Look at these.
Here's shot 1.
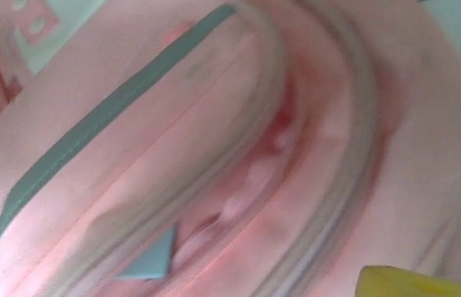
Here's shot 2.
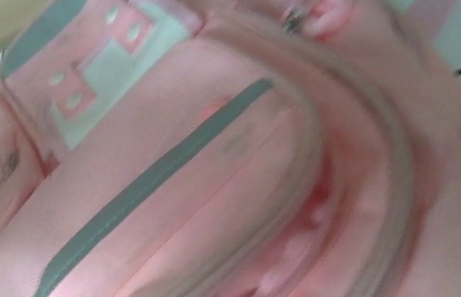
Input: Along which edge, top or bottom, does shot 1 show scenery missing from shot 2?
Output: Bottom.
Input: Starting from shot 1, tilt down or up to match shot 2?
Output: Up.
